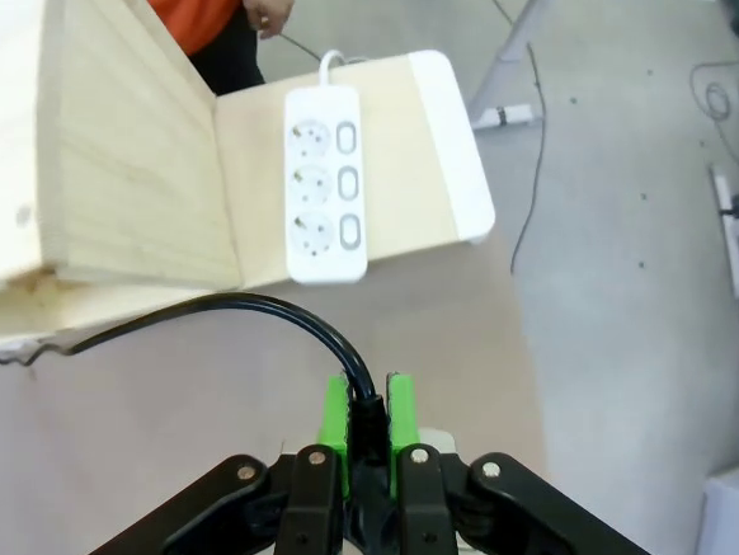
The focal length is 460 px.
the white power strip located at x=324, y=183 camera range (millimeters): 388
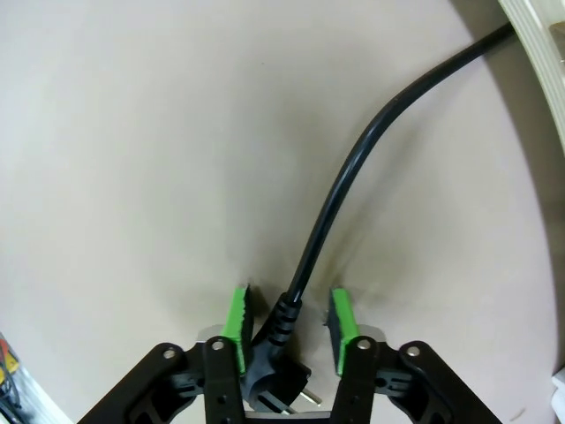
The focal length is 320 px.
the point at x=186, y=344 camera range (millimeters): 172
